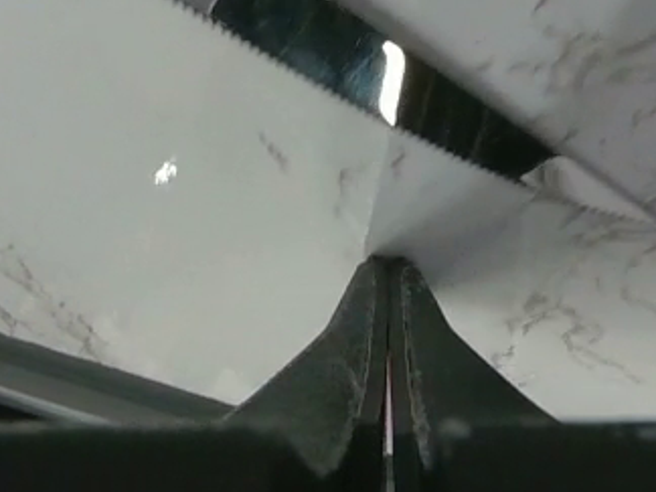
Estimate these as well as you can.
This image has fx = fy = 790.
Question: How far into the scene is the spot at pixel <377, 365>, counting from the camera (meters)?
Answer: About 0.096 m.

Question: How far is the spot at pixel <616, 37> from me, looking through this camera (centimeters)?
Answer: About 9.6 cm.

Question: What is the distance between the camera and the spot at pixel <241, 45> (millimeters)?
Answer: About 116 mm.

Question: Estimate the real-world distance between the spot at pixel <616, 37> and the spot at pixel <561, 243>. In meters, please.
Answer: About 0.043 m.

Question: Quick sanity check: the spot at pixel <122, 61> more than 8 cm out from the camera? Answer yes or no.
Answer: Yes.

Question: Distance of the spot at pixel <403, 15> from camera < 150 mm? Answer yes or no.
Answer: Yes.

